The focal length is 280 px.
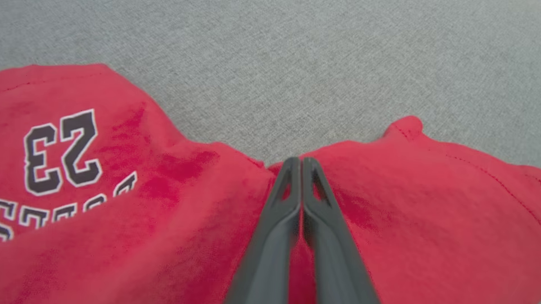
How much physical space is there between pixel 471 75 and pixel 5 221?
0.30 m

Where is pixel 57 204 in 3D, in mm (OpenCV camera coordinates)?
(-89, 22, 118)

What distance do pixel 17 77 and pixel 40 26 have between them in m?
0.07

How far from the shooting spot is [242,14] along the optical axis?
0.20 metres

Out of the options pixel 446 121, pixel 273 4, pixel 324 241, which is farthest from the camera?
pixel 273 4

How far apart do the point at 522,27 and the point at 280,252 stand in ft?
1.19

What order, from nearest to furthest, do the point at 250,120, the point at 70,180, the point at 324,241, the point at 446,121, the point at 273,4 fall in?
the point at 324,241
the point at 70,180
the point at 250,120
the point at 446,121
the point at 273,4

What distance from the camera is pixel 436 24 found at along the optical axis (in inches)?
9.05

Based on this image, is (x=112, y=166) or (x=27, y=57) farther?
(x=27, y=57)

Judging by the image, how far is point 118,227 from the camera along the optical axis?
10.7 cm

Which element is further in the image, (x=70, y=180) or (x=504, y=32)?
(x=504, y=32)

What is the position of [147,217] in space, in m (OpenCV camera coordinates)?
(-0.047, 0.025, 0.109)

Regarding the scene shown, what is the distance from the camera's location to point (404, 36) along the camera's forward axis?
21.3 cm

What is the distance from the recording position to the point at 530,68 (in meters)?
0.23

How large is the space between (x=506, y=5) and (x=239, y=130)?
13.47 inches

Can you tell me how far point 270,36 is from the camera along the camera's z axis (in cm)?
19.2

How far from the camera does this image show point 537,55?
9.43 inches

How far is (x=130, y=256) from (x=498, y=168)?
0.571 feet

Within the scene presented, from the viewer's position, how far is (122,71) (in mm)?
163

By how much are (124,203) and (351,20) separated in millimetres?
204

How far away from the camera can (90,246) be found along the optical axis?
102 mm

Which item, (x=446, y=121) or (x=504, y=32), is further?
(x=504, y=32)

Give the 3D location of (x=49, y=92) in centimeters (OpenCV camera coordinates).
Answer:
(-10.0, -2.7, 12.9)
